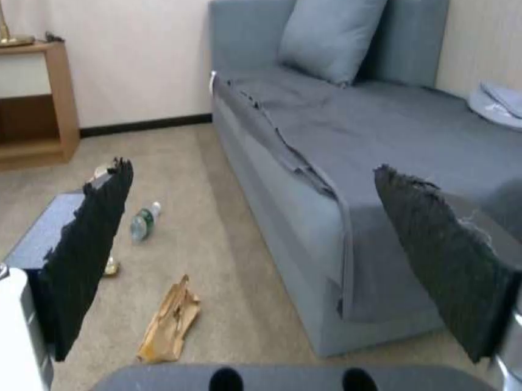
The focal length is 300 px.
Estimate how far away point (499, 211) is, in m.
0.564
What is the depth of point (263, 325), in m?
0.742
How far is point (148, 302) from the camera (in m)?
0.801
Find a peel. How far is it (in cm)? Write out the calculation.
Position in the image: (172, 320)
Edges: (155, 314), (189, 329)
Size in pixels = √((189 − 155)² + (329 − 314)²) = 37 px
Real size ≈ 8.6 cm
Distance from the camera = focal length × real size / size in pixels = 300 × 8.6 / 37 = 69.7 cm
